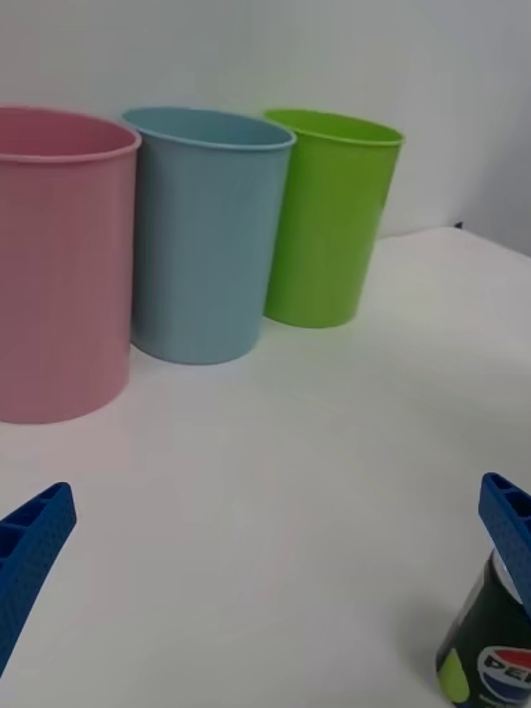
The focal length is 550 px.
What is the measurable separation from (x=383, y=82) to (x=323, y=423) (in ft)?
1.72

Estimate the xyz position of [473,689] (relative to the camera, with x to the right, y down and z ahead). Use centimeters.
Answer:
(11.3, 18.2, 29.4)

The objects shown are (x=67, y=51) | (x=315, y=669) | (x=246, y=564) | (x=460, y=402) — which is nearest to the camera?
(x=315, y=669)

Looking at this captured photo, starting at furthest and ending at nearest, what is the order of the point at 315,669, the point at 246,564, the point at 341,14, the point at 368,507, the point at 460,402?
the point at 341,14, the point at 460,402, the point at 368,507, the point at 246,564, the point at 315,669

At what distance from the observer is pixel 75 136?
475 millimetres

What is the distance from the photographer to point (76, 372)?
17.83 inches

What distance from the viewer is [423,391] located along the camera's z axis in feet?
1.89

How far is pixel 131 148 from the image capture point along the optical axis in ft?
1.30

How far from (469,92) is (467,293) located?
36.6cm

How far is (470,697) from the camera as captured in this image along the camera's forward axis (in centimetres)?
29.8

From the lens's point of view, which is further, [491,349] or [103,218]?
[491,349]

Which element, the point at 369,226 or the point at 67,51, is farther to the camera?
the point at 369,226

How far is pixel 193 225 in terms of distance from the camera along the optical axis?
480mm

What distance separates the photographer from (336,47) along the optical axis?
670 millimetres

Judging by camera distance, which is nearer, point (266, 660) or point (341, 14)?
point (266, 660)

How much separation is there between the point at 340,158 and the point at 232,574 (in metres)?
0.40

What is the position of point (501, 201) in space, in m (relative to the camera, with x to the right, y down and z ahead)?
(0.522, -0.338, 1.178)

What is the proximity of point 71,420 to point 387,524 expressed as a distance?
0.28m

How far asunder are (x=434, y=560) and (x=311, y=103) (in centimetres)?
56.2

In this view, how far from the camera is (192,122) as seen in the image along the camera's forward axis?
570 mm

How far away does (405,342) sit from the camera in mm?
660

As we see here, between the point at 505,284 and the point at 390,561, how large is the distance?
62.3 centimetres

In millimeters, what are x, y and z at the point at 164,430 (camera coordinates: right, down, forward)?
(-88, 66, 479)
